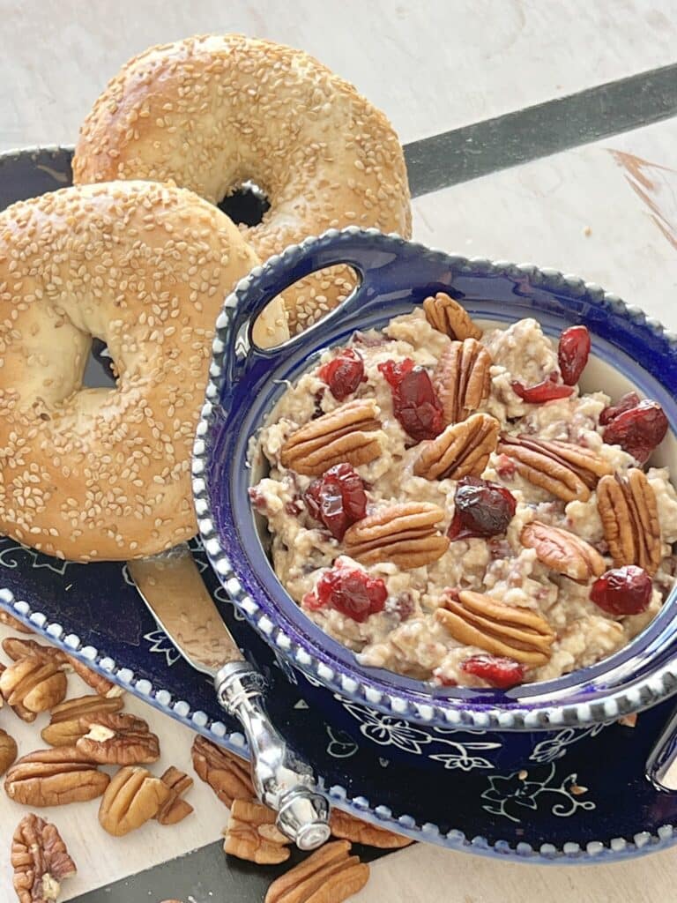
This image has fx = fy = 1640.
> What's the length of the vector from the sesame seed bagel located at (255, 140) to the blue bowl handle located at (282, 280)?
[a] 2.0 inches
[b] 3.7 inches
[b]
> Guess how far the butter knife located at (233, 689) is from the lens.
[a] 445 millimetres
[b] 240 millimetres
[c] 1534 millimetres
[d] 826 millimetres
[a]
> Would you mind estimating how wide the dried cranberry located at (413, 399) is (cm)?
1.2 centimetres.
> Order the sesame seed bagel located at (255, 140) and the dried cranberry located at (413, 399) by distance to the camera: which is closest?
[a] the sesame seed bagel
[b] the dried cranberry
[b]
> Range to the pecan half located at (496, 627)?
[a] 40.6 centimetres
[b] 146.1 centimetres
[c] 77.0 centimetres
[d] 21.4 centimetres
[a]
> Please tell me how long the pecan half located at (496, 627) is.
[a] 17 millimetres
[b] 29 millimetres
[b]
